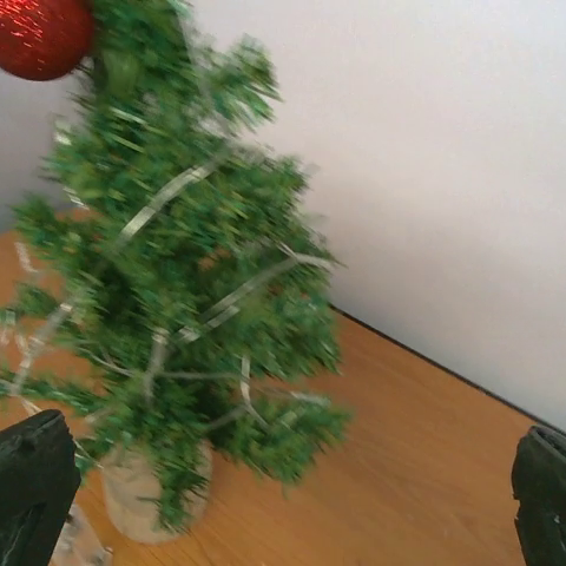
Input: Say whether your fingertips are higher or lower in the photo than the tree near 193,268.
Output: lower
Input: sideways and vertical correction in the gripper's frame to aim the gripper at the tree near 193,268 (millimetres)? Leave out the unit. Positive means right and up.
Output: (-54, -32)
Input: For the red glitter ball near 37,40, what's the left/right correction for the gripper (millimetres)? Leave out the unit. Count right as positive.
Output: -93
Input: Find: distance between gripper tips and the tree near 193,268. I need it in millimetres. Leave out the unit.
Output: 158
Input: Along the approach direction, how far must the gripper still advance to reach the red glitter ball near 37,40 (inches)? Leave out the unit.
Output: 4.3
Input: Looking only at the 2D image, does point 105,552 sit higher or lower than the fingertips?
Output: lower
